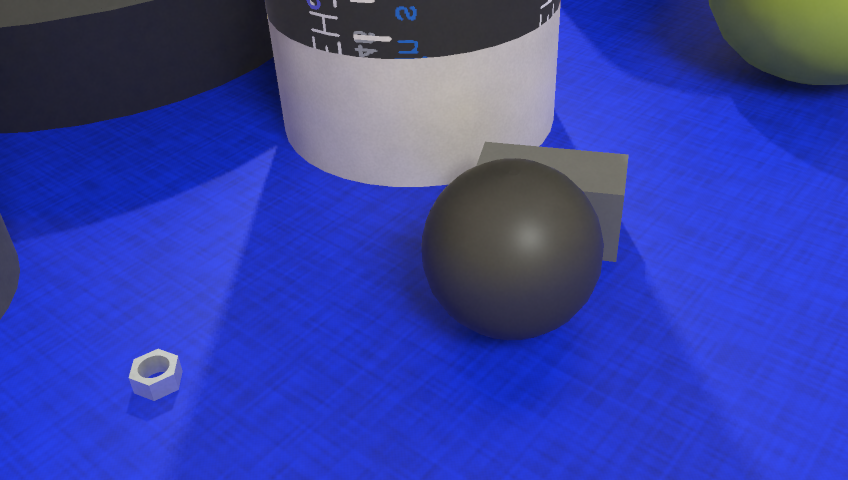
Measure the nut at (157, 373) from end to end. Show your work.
Real span ≈ 1.1 cm
Edges: (131, 385), (180, 364)
Span in the image = √((180 - 131)² + (385 - 364)²) = 53 px
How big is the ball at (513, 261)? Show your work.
Real span ≈ 3.8 cm
Edges: (513, 158), (513, 339)
Span in the image = 339 - 158 = 181 px
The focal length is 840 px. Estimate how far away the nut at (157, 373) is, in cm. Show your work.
Distance from the camera = focal length · real span / span in the image = 840 · 1.1 / 53 = 17.4 cm
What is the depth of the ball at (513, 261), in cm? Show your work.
Distance from the camera = focal length · real span / span in the image = 840 · 3.8 / 181 = 17.6 cm
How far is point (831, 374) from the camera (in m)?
0.180
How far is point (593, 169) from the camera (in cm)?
21.0
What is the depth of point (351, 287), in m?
0.209
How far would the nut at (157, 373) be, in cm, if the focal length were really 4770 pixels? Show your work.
Distance from the camera = focal length · real span / span in the image = 4770 · 1.1 / 53 = 99.0 cm
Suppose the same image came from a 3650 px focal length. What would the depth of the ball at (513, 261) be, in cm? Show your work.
Distance from the camera = focal length · real span / span in the image = 3650 · 3.8 / 181 = 76.6 cm
